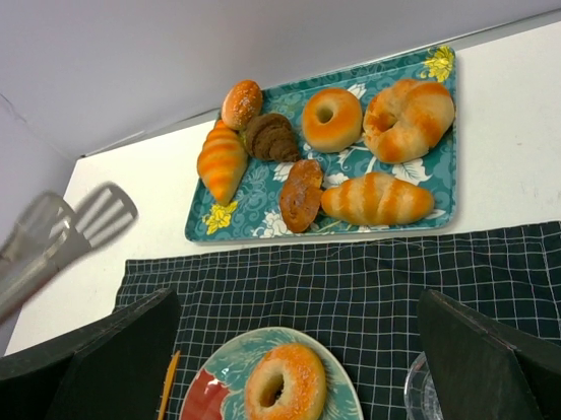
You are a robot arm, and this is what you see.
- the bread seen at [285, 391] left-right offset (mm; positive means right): -10
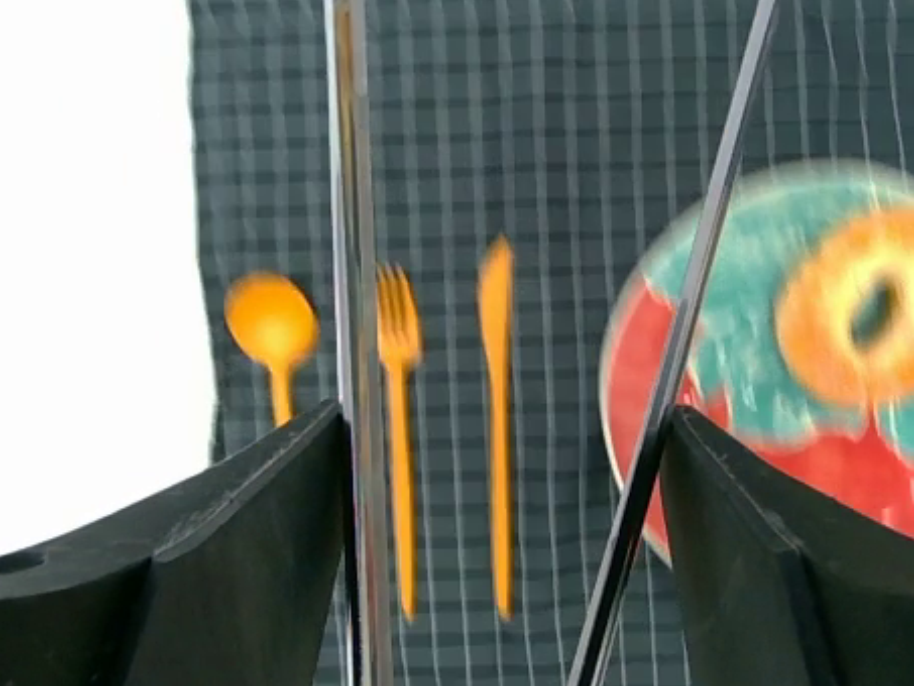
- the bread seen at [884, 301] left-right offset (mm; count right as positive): 164
